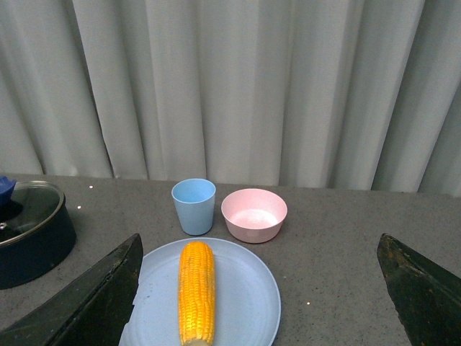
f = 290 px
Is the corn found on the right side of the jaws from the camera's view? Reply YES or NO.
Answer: NO
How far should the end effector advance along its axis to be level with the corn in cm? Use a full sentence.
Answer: In the gripper's forward direction, the gap from the tips to the corn measures 16.9 cm.
